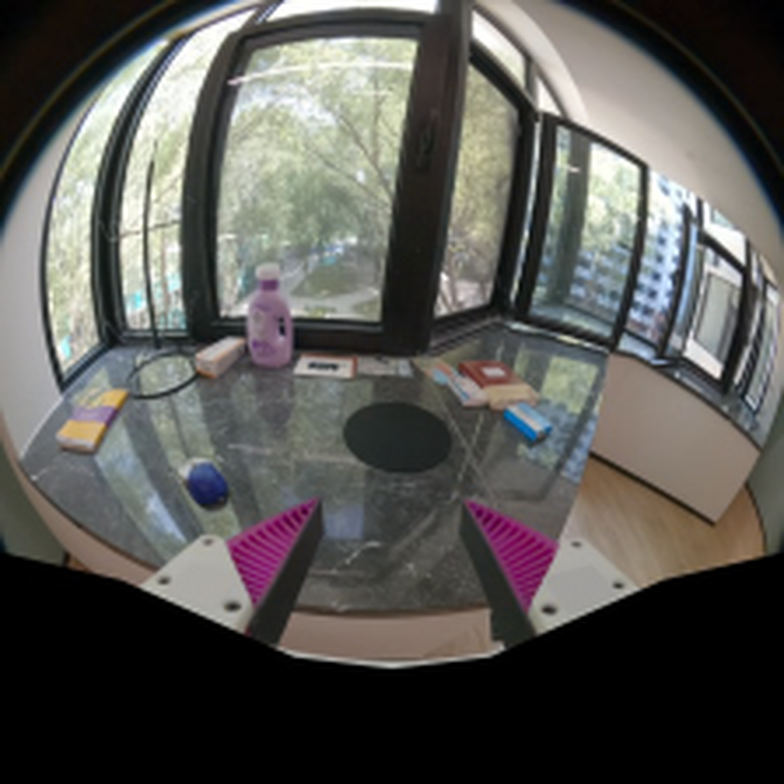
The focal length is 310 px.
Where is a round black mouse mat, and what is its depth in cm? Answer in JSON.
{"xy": [393, 435], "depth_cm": 61.4}
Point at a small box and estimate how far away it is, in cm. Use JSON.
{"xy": [218, 355], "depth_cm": 71.8}
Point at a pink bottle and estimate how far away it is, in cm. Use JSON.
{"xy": [271, 316], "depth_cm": 72.2}
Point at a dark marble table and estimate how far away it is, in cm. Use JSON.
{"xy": [334, 491], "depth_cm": 47.3}
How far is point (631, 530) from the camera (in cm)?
132.2
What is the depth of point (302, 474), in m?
0.496
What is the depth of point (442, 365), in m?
0.918
